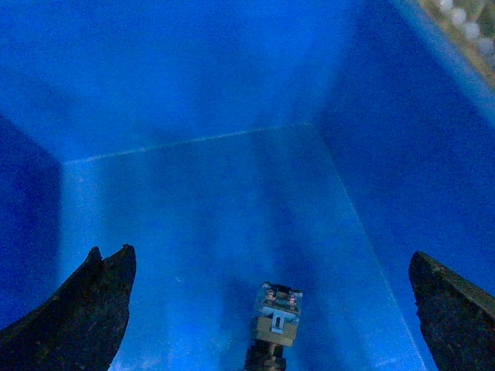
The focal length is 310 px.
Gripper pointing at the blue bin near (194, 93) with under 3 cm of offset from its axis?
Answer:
No
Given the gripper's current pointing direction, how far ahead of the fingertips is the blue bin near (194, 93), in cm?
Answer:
21.9 cm forward.
